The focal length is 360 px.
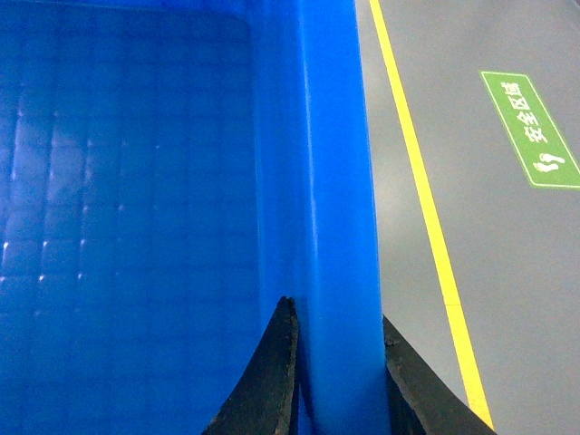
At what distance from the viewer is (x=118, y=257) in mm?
219

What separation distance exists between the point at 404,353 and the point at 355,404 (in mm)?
14

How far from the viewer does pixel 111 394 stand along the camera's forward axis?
0.669 feet

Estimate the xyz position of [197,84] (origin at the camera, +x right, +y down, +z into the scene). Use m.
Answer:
(-0.068, -0.096, 0.248)

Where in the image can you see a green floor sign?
(530, 131)

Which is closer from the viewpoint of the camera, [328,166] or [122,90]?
[328,166]

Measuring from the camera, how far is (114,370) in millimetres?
207

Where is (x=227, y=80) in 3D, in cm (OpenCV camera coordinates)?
(-4.8, -10.0, 25.1)

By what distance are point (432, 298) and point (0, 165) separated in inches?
53.33

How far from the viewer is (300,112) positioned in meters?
0.083

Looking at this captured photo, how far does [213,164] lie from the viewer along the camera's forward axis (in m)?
0.238

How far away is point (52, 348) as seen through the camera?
0.205 meters

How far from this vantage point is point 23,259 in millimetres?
213

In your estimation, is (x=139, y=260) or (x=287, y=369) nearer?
(x=287, y=369)

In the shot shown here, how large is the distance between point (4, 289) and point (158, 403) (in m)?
0.111

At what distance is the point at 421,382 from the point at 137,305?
0.190 meters

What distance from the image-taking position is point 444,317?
51.14 inches
